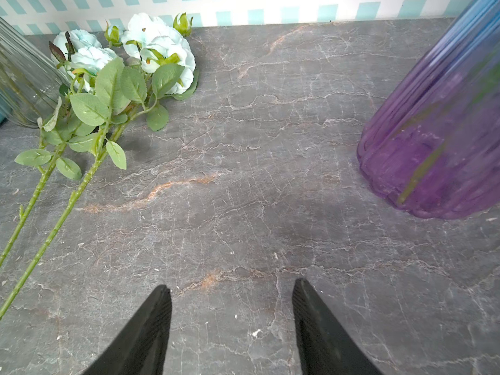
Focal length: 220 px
Should the camera swing left or right to bring the purple-blue vase toward the centre of the view?

Right

If the arm jogs its gripper a bit to the left in the camera image, does that move it away from or toward the purple-blue vase?

Away from

